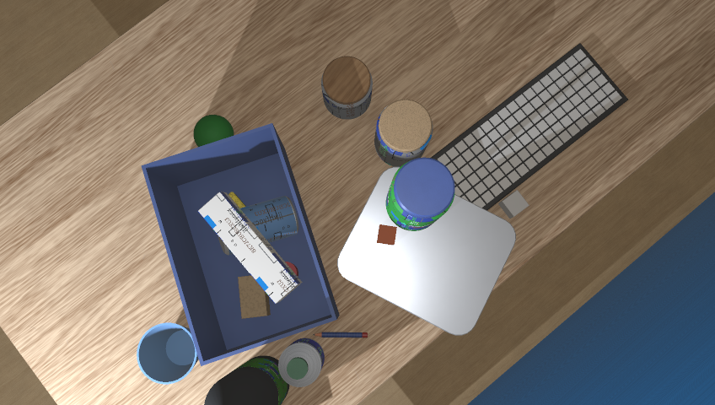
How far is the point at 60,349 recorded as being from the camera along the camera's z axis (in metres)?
1.06

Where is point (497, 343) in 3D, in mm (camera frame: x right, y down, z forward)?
(428, 433, 1970)

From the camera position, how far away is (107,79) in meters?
1.13

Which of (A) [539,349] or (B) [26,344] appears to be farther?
(A) [539,349]

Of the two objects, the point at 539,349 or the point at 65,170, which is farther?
the point at 539,349

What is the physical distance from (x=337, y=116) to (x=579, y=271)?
3.971 feet

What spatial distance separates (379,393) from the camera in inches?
76.71

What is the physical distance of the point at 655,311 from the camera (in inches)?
59.02

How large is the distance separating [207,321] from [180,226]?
15.6 cm

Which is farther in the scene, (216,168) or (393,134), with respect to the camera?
(216,168)

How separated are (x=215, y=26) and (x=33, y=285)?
0.54 meters

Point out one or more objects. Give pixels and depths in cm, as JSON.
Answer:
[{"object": "pen", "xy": [341, 334], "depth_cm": 106.1}, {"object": "jar", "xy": [346, 88], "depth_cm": 102.5}, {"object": "bottle", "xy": [301, 362], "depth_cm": 91.7}]

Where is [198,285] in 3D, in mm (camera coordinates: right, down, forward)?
(-251, 131, 1016)

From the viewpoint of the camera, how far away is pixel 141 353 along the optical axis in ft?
3.20

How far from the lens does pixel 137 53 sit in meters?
1.13

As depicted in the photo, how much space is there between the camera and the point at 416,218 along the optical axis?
0.69 m

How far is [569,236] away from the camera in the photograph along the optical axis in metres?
2.02

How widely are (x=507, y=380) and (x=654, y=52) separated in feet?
3.51
